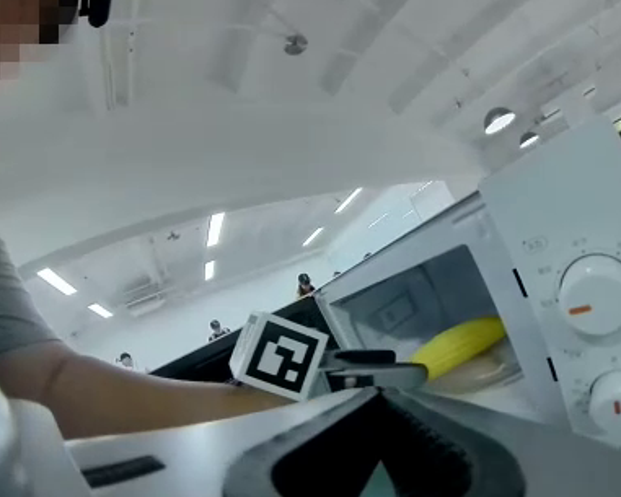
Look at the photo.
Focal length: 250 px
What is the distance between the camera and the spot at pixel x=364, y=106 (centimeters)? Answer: It's 366.0 centimeters away.
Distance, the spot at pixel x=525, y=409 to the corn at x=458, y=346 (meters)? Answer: Just about 0.134 meters.
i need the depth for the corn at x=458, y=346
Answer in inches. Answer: Roughly 10.9 inches from the viewpoint.
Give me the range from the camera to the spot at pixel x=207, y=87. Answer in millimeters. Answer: I'd estimate 2487 millimeters.
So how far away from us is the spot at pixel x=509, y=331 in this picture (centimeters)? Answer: Somewhere near 14.4 centimeters.
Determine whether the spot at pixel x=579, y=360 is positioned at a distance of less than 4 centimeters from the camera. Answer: Nope.
